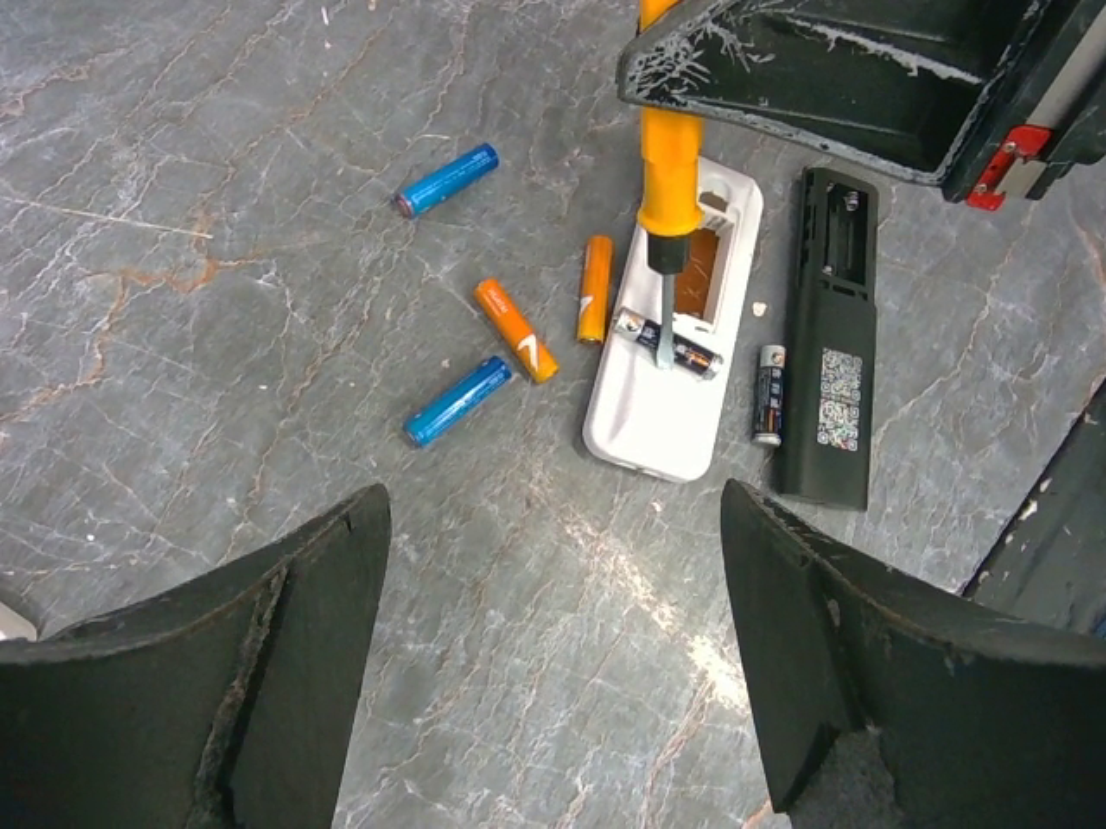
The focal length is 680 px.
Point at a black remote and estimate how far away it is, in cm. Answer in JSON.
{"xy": [826, 344], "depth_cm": 27.8}
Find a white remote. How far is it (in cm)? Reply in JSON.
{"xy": [647, 417], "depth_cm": 24.8}
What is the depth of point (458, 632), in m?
0.232
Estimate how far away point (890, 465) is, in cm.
29.3
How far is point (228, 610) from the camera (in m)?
0.082
